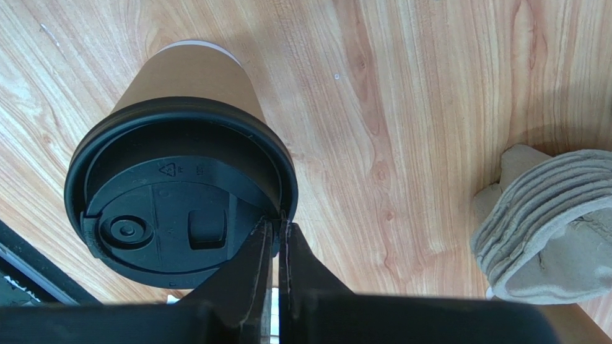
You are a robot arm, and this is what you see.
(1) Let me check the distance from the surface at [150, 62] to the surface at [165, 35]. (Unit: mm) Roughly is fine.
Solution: 21 millimetres
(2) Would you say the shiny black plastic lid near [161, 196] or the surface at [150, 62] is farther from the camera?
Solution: the surface at [150, 62]
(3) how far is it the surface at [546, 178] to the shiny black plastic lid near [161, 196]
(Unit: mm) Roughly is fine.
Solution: 219 millimetres
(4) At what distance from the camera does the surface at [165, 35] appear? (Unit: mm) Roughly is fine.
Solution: 205 millimetres
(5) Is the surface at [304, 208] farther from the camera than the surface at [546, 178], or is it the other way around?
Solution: the surface at [304, 208]
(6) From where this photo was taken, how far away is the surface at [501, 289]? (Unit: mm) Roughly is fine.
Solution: 267 millimetres
